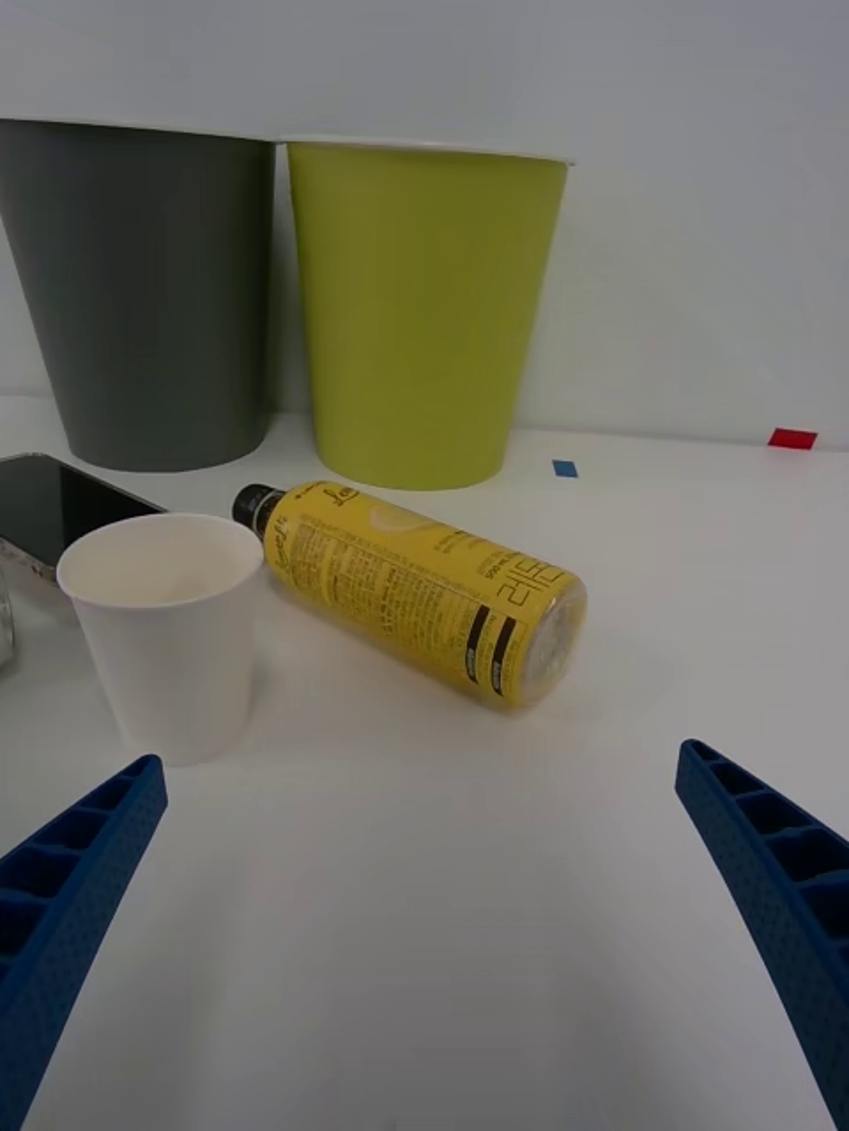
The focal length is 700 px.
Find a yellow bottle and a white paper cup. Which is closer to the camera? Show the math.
Yellow bottle: at (464, 610), depth ~ 29.8 cm
White paper cup: at (168, 626), depth ~ 23.5 cm
Compare the depths: 23.5 < 29.8
Closer: white paper cup
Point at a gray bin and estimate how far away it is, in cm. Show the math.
Pixel: (145, 292)
Endpoints: (126, 468), (138, 129)
Size in pixels = sqrt((138 - 126)**2 + (468 - 129)**2) = 339 px
Real size ~ 22.8 cm
Depth = focal length * real size / size in pixels = 700 * 22.8 / 339 = 47.1 cm
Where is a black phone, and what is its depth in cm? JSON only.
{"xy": [39, 508], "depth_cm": 39.3}
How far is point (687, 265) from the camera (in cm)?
60.6
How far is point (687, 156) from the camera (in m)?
0.56
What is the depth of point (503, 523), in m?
0.49
